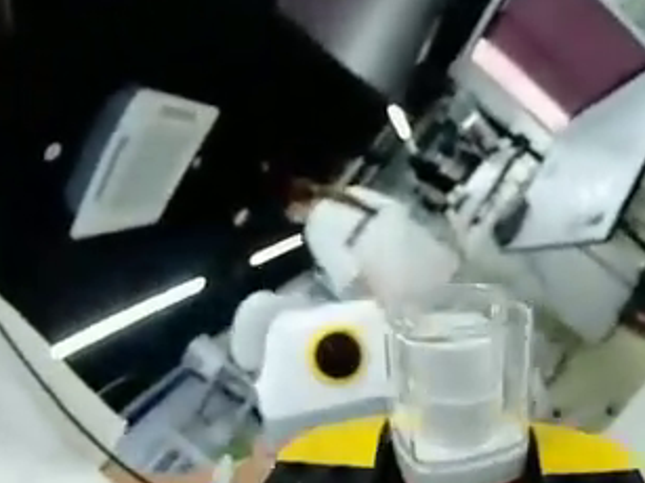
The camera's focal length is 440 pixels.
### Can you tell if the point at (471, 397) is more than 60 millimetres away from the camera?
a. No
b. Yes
b

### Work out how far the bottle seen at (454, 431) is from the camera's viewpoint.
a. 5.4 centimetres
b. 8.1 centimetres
b

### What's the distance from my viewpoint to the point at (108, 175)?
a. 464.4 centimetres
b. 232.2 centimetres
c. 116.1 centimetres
b

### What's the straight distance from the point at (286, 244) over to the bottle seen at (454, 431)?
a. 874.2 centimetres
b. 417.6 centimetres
b

